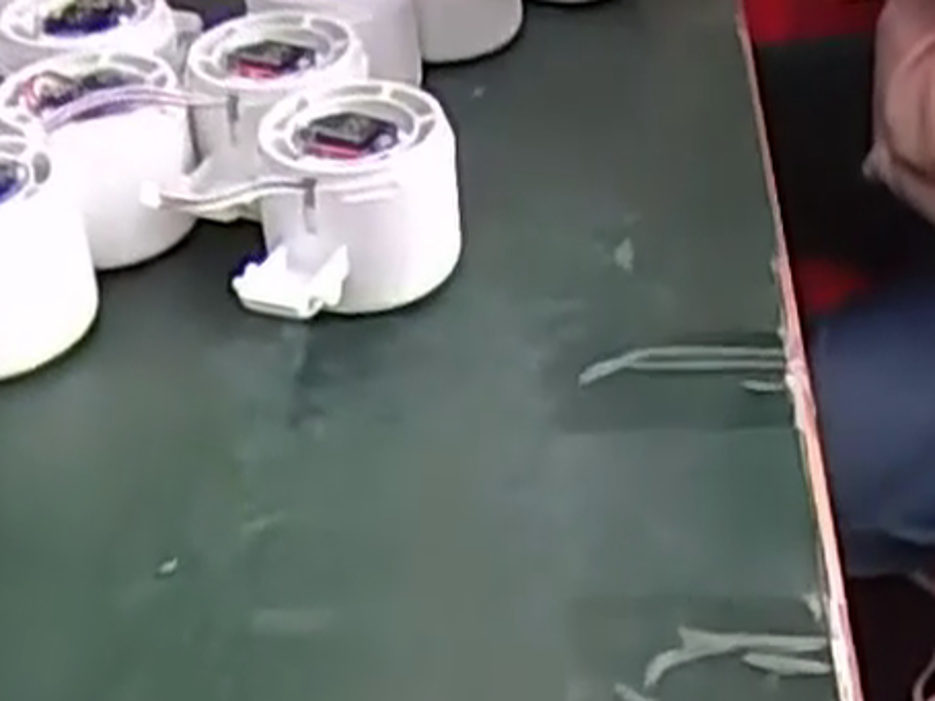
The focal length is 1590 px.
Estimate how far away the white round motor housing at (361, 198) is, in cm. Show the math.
Edges: (346, 82), (346, 315)
Actual span ≈ 7.0 cm
Apparent span = 315 - 82 = 233 px
Distance from the camera = focal length · actual span / apparent span = 1590 · 7.0 / 233 = 47.8 cm
